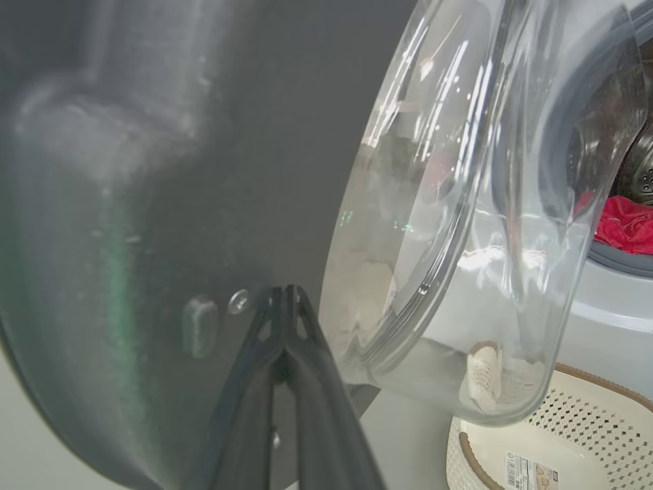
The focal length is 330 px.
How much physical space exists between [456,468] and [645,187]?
0.578 meters

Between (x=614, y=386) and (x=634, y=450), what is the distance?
8.9cm

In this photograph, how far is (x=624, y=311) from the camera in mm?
468

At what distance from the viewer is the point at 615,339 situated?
0.484 m

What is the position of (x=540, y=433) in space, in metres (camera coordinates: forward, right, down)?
(0.548, 0.333, 0.294)

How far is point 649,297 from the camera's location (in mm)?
449

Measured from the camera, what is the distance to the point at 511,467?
50.7 centimetres

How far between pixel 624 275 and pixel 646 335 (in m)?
0.090

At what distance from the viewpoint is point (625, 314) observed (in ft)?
1.539

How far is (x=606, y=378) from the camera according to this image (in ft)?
1.713

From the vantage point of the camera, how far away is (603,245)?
0.434 m

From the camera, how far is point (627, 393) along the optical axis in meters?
0.485

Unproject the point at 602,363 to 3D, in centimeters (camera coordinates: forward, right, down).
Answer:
(51.1, 39.8, 17.1)

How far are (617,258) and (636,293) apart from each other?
0.060m

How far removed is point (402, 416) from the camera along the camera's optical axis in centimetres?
55.7

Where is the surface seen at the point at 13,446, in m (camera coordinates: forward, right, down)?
(0.444, -0.465, 0.303)

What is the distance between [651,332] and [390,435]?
0.380m
